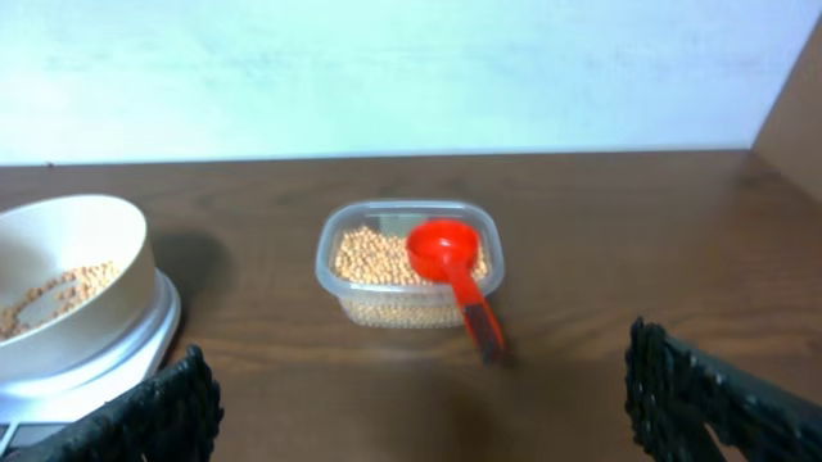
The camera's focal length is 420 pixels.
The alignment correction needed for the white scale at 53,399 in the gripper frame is 27 cm left and 18 cm down.
